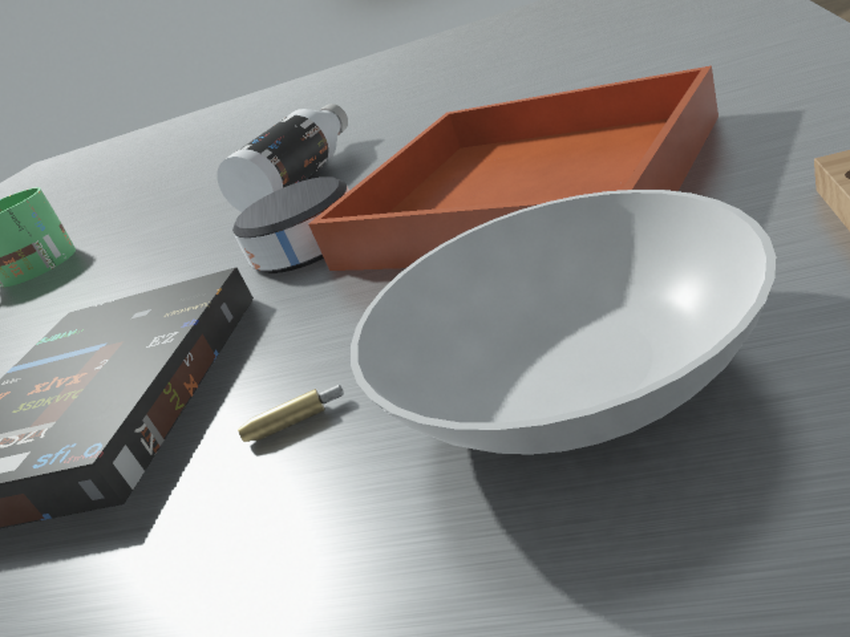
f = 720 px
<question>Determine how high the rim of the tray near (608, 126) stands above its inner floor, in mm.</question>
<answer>Roughly 29 mm</answer>
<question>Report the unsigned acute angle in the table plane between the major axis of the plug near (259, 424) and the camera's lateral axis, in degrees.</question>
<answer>Roughly 16°</answer>
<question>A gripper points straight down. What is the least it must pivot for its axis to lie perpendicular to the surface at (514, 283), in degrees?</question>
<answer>Roughly 43°</answer>
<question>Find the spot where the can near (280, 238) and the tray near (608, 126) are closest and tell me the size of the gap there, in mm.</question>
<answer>Roughly 9 mm</answer>
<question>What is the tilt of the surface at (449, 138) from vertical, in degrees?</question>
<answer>Roughly 1°</answer>
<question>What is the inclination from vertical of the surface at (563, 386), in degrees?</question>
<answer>Roughly 90°</answer>
